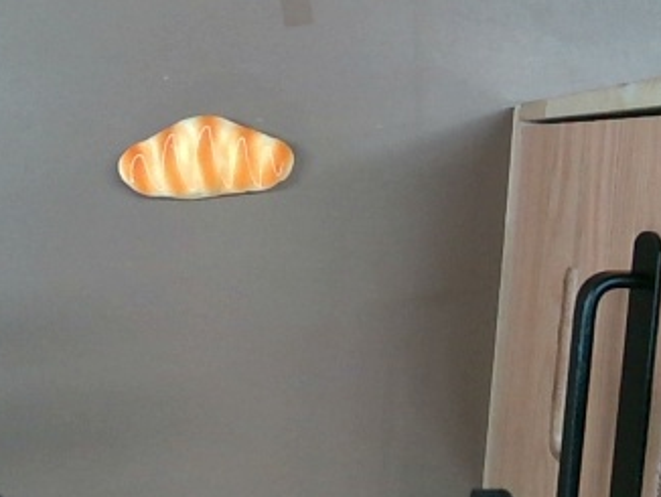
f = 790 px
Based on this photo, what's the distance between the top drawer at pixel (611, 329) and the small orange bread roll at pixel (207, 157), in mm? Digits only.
313
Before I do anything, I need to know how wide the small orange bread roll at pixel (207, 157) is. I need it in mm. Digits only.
64
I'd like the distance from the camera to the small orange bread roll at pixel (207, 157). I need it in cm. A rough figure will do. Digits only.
60
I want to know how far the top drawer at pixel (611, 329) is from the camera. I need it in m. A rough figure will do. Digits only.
0.43
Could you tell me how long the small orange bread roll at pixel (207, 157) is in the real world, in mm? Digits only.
137
